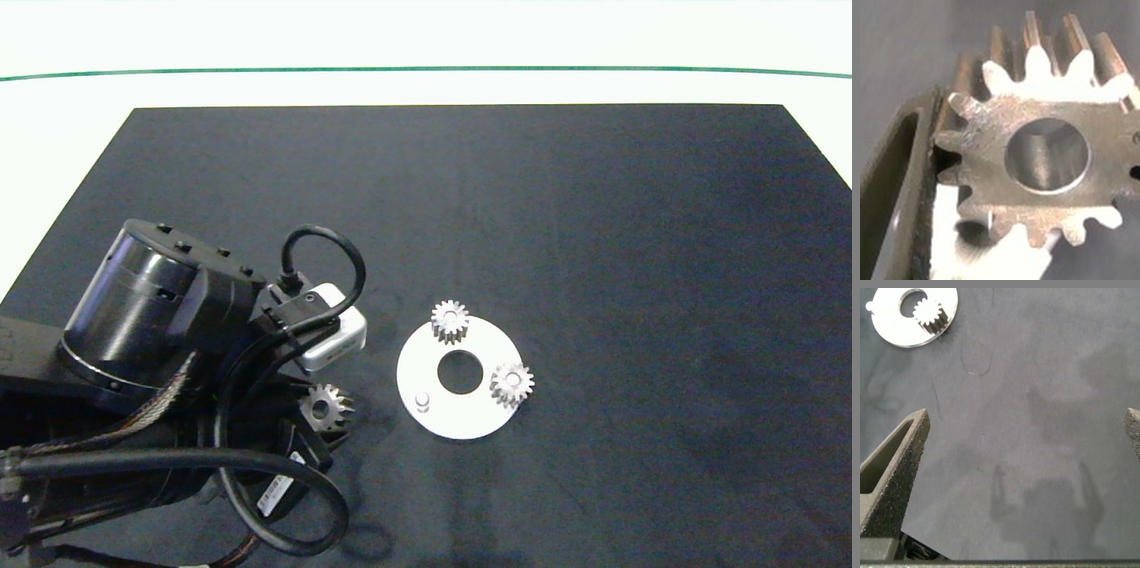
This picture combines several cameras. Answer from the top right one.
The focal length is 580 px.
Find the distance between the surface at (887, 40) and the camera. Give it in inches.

7.7 inches.

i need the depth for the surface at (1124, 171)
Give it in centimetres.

11.0 centimetres.

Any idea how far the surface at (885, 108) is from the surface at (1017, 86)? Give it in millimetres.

109 millimetres.

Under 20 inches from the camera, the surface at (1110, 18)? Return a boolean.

True

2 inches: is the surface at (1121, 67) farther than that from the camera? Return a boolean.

True

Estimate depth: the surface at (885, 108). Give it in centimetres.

20.2 centimetres.

